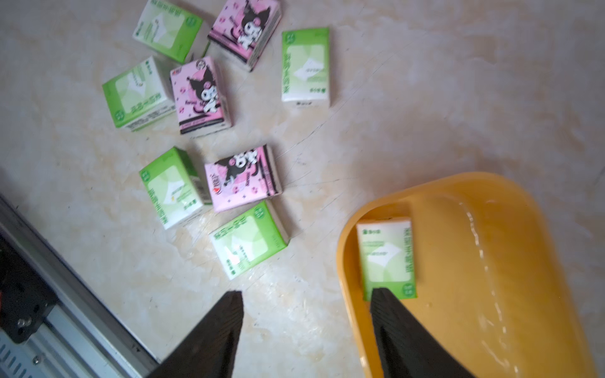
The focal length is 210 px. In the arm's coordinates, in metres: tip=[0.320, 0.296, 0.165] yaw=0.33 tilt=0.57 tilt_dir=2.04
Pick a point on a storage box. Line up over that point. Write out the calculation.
Storage box: at (524, 277)
Going straight down, the gripper lands at: (316, 247)
Error right in the image ≈ 0.184 m
Error up in the image ≈ -0.014 m
Image right, in the arm's axes = (cos(yaw), sin(yaw)) = (cos(0.33), sin(0.33)) = (0.946, 0.324)
Image up, in the arm's axes = (-sin(yaw), cos(yaw)) = (-0.324, 0.946)
Move = error right * image right + error up * image up = 0.184 * (0.946, 0.324) + (-0.014) * (-0.324, 0.946) = (0.179, 0.046) m
Target = tip + move = (0.320, 0.296) + (0.179, 0.046) = (0.499, 0.342) m
Distance to move = sqrt(0.179^2 + 0.046^2) = 0.185 m
Lined up already (within 0.02 m)? 0.185 >= 0.02, so no
